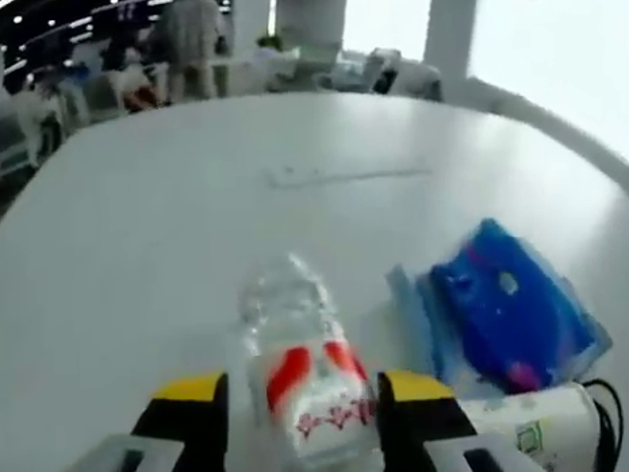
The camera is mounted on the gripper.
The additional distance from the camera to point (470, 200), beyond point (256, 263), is 12.7 centimetres.
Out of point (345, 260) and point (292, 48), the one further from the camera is point (292, 48).
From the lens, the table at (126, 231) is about 25.1 centimetres away.
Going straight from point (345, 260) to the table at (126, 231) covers 22.2 centimetres.
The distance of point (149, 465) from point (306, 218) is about 25.8 centimetres.
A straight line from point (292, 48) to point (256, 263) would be 349.0 centimetres long.
